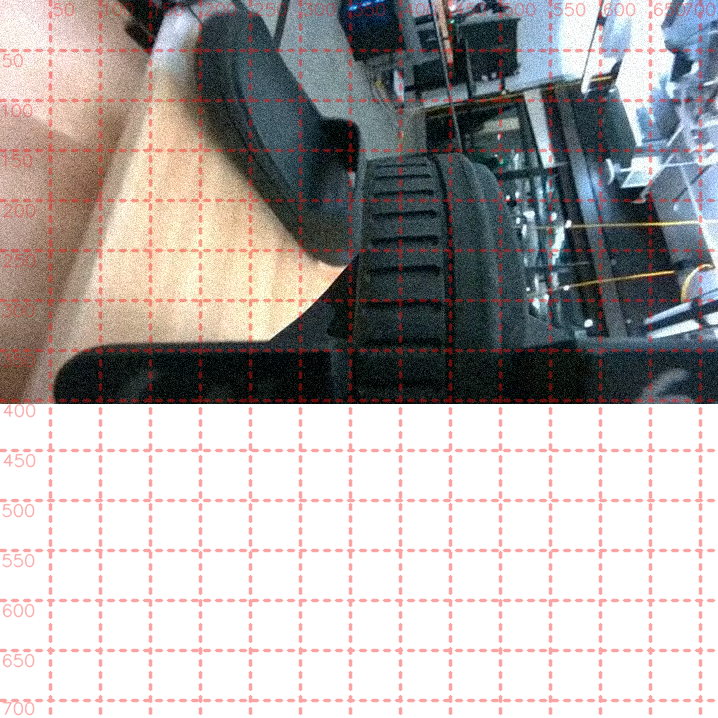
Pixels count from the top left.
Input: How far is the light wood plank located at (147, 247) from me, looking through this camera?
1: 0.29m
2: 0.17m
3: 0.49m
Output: 2
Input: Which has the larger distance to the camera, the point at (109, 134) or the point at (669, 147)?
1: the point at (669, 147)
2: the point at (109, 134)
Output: 1
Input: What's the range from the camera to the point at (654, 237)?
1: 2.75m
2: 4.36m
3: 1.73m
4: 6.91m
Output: 2
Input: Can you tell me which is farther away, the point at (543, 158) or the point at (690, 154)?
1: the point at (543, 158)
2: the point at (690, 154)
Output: 1
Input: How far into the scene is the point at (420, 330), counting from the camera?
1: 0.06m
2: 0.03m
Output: 1
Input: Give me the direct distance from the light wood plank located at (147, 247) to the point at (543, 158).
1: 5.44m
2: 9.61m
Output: 1
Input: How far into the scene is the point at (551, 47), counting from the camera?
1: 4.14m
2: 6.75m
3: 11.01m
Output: 1
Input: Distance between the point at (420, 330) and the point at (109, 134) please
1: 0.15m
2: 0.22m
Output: 2
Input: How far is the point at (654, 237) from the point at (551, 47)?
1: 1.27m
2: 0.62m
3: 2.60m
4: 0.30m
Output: 3
